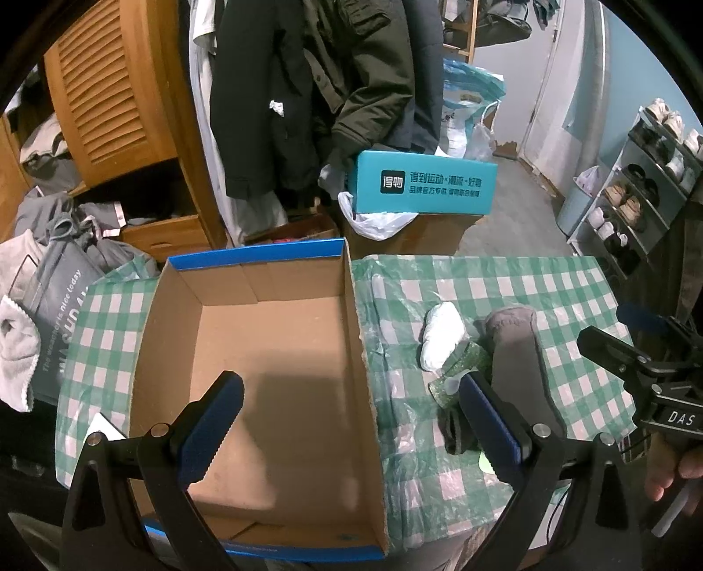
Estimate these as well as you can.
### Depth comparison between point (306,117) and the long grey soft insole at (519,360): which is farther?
point (306,117)

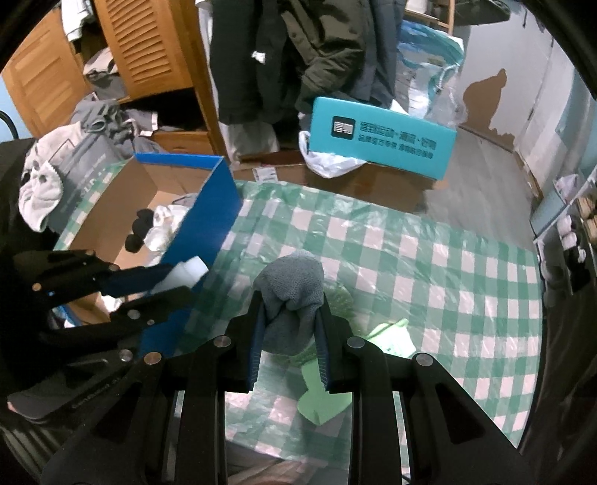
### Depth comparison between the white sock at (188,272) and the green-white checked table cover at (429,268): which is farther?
green-white checked table cover

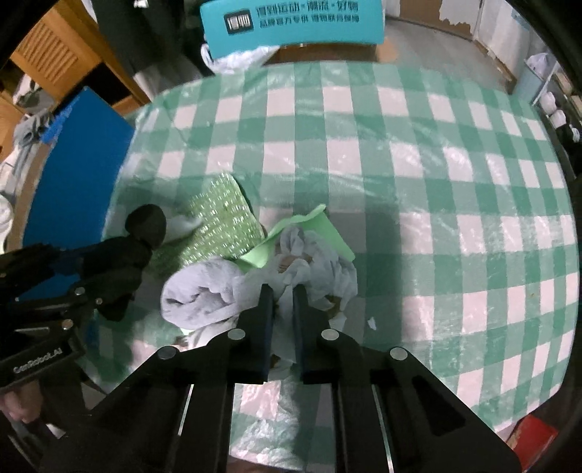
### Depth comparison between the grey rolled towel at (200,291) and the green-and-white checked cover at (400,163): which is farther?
green-and-white checked cover

